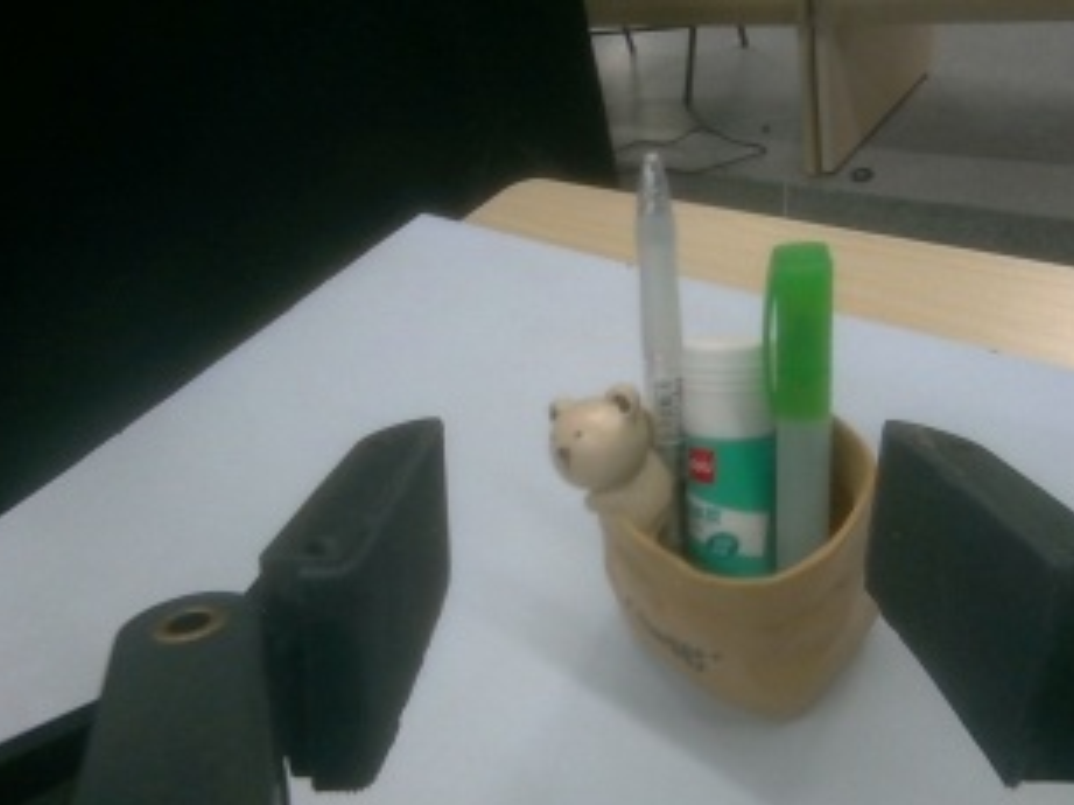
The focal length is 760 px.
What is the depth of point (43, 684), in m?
0.32
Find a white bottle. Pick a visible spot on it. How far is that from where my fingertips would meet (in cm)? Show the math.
Where the fingertips would meet: pixel (650, 464), depth ≈ 11.2 cm
White bottle: pixel (729, 411), depth ≈ 20.5 cm
Forward = object depth - fingertip depth = 20.5 - 11.2 = 9.3 cm
Right of the fingertips ≈ 2.9 cm
Down from the fingertips ≈ -0.9 cm
Straight-line distance = √(forward² + right² + down²) = √(9.3² + 2.9² + (-0.9)²) = 9.8 cm
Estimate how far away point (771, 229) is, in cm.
47.3
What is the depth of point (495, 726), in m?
0.26
